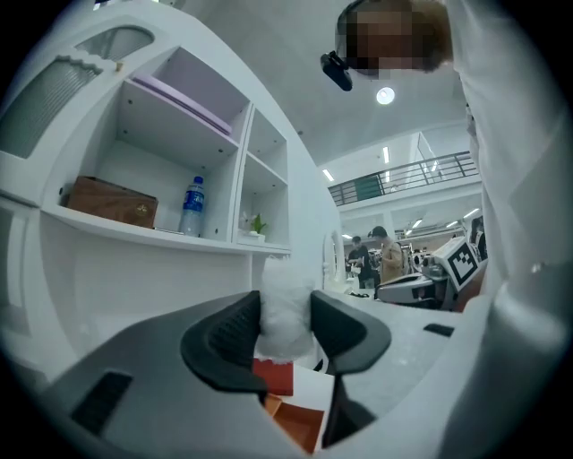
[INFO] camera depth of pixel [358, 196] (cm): 401
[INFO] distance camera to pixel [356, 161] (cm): 449
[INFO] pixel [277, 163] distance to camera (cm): 69
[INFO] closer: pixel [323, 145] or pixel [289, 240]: pixel [289, 240]
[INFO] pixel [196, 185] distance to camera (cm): 40
